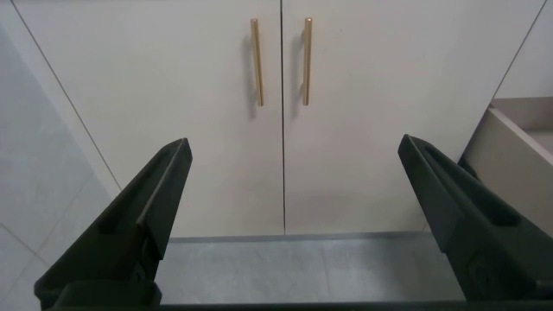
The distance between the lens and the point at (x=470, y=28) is 16.8 inches.
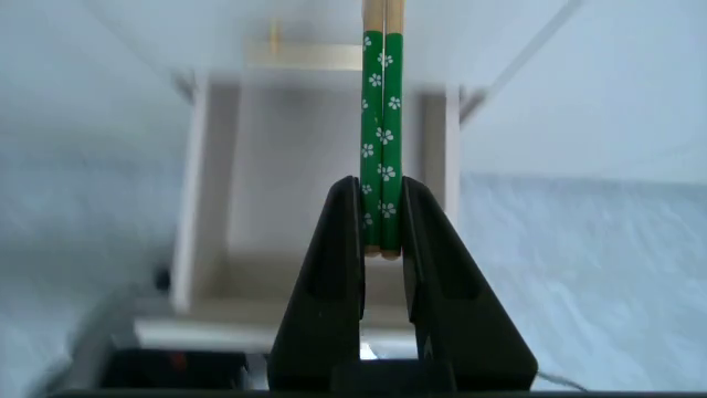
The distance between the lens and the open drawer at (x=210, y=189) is 20.4 inches.
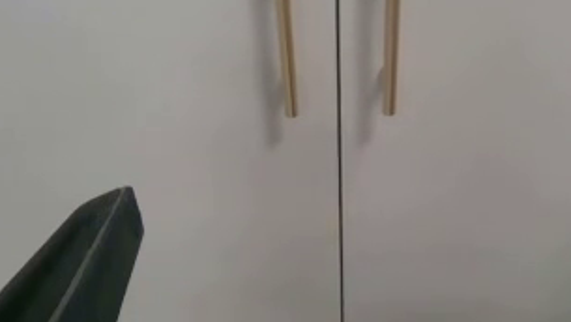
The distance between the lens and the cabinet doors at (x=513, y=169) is 21.5 inches.
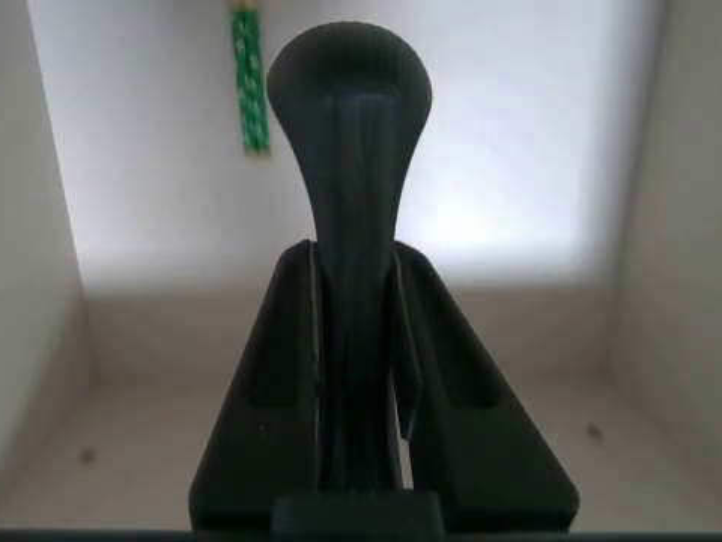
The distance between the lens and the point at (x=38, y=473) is 9.0 inches.
